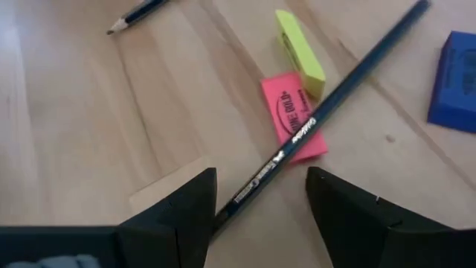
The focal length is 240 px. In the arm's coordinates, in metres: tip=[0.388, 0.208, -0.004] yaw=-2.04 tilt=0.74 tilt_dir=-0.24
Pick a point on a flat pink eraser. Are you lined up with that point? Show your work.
Flat pink eraser: pixel (291, 117)
Where the gripper would land if lowered vertically: (264, 177)
Error right in the picture ≈ 0.015 m
Error up in the picture ≈ 0.029 m
Picture right, in the arm's axes = (cos(yaw), sin(yaw)) = (cos(-2.04), sin(-2.04)) = (-0.452, -0.892)
Picture up, in the arm's axes = (-sin(yaw), cos(yaw)) = (0.892, -0.452)
Move = error right · picture right + error up · picture up = 0.015 · (-0.452, -0.892) + 0.029 · (0.892, -0.452) = (0.019, -0.026) m
Goal = tip + move = (0.388, 0.208) + (0.019, -0.026) = (0.407, 0.182) m
Length of the move = √(0.019² + (-0.026)²) = 0.032 m
Lined up (within 0.02 m)? 0.032 ≥ 0.02, so no
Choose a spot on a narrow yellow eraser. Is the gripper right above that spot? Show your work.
Narrow yellow eraser: pixel (299, 50)
Where the gripper would land if lowered vertically: (264, 177)
Error right in the picture ≈ 0.021 m
Error up in the picture ≈ 0.060 m
Picture right, in the arm's axes = (cos(yaw), sin(yaw)) = (cos(-2.04), sin(-2.04)) = (-0.452, -0.892)
Picture up, in the arm's axes = (-sin(yaw), cos(yaw)) = (0.892, -0.452)
Move = error right · picture right + error up · picture up = 0.021 · (-0.452, -0.892) + 0.060 · (0.892, -0.452) = (0.044, -0.046) m
Goal = tip + move = (0.388, 0.208) + (0.044, -0.046) = (0.432, 0.162) m
Length of the move = √(0.044² + (-0.046)²) = 0.064 m
Lined up (within 0.02 m)? 0.064 ≥ 0.02, so no
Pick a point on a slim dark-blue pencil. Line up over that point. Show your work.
Slim dark-blue pencil: pixel (327, 112)
Where the gripper would land if lowered vertically: (264, 177)
Error right in the picture ≈ 0.032 m
Error up in the picture ≈ 0.031 m
Picture right, in the arm's axes = (cos(yaw), sin(yaw)) = (cos(-2.04), sin(-2.04)) = (-0.452, -0.892)
Picture up, in the arm's axes = (-sin(yaw), cos(yaw)) = (0.892, -0.452)
Move = error right · picture right + error up · picture up = 0.032 · (-0.452, -0.892) + 0.031 · (0.892, -0.452) = (0.013, -0.043) m
Goal = tip + move = (0.388, 0.208) + (0.013, -0.043) = (0.401, 0.165) m
Length of the move = √(0.013² + (-0.043)²) = 0.045 m
Lined up to begin with (within 0.02 m)? 0.045 ≥ 0.02, so no
